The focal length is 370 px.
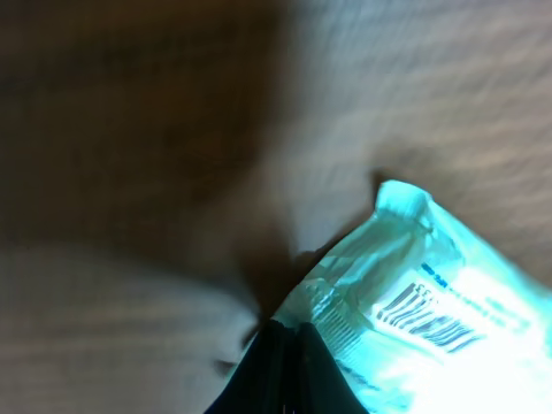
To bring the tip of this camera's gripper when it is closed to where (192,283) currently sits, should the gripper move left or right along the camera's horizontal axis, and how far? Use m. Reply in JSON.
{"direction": "left", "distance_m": 0.023}

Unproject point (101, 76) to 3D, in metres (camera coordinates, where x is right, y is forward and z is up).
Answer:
(-0.032, 0.069, 0.024)

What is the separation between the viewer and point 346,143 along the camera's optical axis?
0.261 feet

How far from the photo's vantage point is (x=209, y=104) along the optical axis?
2.88 inches

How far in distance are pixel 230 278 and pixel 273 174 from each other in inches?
1.18

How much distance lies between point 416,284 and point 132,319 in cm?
7.2

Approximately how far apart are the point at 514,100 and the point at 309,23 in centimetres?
4.8

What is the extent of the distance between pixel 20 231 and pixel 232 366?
65mm

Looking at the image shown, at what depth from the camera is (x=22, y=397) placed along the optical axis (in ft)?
0.348

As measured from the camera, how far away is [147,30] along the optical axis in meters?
0.066

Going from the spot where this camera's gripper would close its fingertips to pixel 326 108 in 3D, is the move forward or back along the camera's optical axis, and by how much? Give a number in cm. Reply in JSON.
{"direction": "back", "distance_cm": 1.9}

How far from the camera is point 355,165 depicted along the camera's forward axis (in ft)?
0.270

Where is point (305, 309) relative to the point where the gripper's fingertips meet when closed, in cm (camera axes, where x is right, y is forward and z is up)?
(0.5, -0.6, 0.9)

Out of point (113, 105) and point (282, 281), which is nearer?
point (113, 105)

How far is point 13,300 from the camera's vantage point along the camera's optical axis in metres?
0.091

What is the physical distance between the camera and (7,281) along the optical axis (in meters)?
0.088

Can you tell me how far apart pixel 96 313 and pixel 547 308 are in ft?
0.413

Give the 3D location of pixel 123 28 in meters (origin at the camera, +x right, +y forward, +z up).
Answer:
(-0.027, 0.066, 0.031)

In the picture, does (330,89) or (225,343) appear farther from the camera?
(225,343)

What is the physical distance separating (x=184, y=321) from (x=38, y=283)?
35mm

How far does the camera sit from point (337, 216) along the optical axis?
0.289 ft

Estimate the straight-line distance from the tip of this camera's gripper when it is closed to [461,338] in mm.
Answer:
49

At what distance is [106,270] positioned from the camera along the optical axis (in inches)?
3.51

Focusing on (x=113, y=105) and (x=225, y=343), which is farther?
(x=225, y=343)

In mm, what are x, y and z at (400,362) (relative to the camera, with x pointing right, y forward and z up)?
(35, 102, -43)
